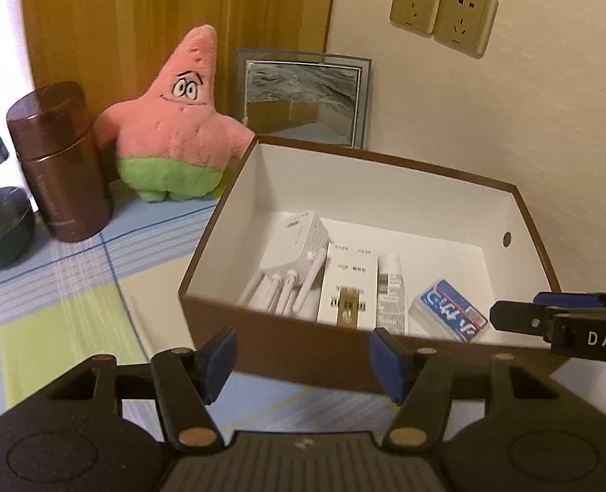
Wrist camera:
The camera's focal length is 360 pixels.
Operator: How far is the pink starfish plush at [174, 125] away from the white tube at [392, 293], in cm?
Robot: 32.5
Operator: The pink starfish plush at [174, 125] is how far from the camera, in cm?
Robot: 40.4
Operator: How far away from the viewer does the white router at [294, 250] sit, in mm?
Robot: 380
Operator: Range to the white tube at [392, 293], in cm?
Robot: 38.6
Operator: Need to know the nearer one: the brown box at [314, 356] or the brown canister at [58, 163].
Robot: brown box
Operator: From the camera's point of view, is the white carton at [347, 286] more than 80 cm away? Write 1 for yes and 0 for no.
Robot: 0
